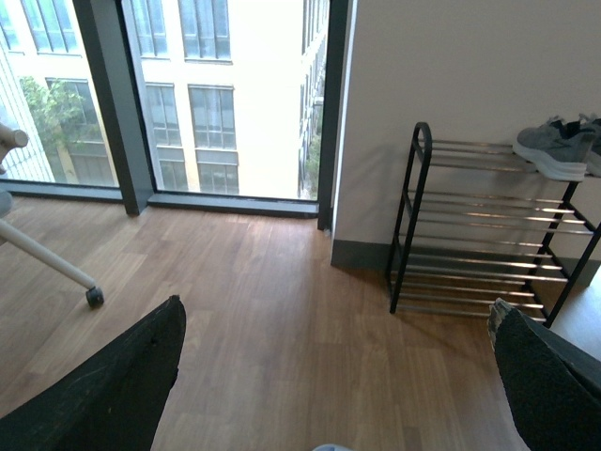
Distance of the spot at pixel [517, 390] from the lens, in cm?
8.5
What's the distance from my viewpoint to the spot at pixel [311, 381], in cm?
87.0
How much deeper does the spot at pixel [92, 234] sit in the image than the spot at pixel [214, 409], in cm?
59.4
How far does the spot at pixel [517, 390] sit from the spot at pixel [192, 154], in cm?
164.5
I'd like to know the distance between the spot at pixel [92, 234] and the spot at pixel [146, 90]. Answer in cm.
59.6
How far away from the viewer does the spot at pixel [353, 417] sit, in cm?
80.2
